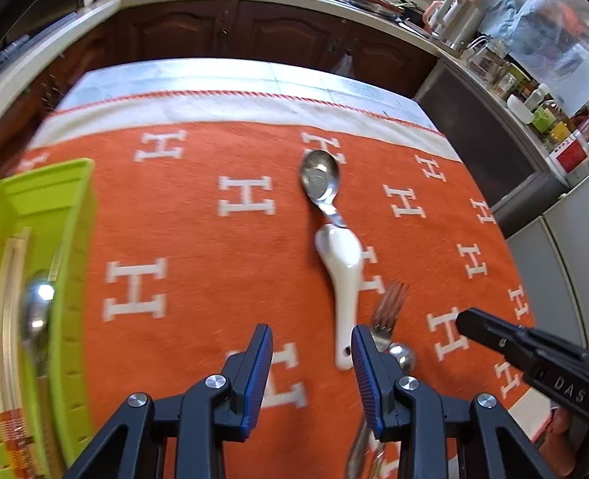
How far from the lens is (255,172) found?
0.242 metres

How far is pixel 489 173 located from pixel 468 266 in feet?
1.956

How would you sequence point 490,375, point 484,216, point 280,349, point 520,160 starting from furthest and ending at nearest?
point 520,160, point 484,216, point 490,375, point 280,349

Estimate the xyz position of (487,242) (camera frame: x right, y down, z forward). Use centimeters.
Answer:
(26.6, -0.2, 29.9)

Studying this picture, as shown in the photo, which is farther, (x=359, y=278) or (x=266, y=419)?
(x=359, y=278)

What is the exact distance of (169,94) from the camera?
10.95 inches

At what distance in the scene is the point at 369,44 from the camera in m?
0.716

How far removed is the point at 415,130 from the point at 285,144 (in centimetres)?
25.9

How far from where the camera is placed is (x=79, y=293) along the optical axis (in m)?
0.135

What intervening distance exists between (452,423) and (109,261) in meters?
0.219

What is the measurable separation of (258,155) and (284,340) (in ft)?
0.578

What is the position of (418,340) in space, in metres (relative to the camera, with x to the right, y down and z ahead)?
(0.106, 0.085, 0.197)

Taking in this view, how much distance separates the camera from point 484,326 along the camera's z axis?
0.131m

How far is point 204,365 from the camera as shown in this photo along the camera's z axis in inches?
5.88

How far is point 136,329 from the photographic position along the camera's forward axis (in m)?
0.148

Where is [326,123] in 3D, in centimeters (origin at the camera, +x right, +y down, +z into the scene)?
(4.0, -15.0, 31.9)

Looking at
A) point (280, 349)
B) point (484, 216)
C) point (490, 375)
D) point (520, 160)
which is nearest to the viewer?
point (280, 349)

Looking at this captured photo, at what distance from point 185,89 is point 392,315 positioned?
354 mm

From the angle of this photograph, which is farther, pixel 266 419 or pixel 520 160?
pixel 520 160

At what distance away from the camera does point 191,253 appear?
0.186m

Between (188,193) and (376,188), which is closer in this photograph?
(188,193)

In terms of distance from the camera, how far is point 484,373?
0.196 m

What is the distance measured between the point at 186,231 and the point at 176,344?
85 millimetres
